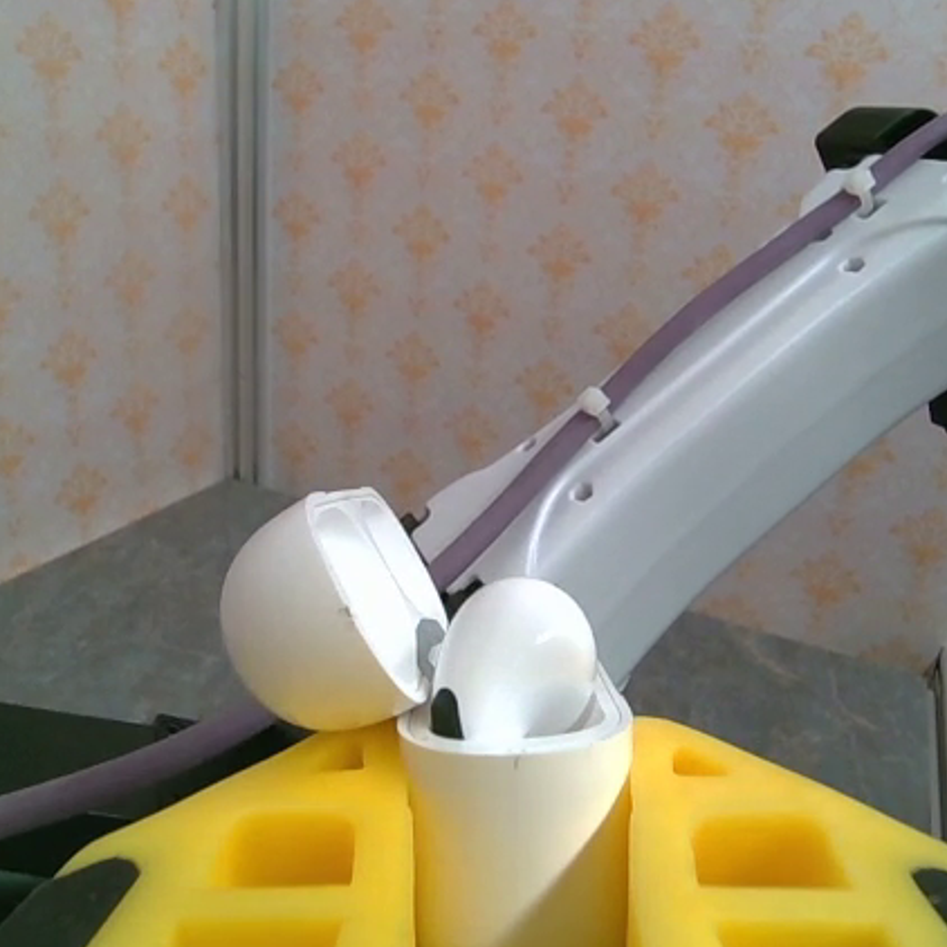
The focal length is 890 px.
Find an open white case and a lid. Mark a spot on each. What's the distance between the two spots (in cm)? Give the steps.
Open white case: pixel (517, 867), depth ≈ 6.9 cm
Lid: pixel (324, 607), depth ≈ 7.0 cm
Gap across the image ≈ 2.5 cm
Depth gap = 7.0 - 6.9 = 0.1 cm
Total distance = √(gap across the image² + depth gap²) = √(2.5² + 0.1²) = 2.5 cm
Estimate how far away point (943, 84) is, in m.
0.645
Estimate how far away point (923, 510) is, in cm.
72.6
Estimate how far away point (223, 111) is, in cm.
85.3
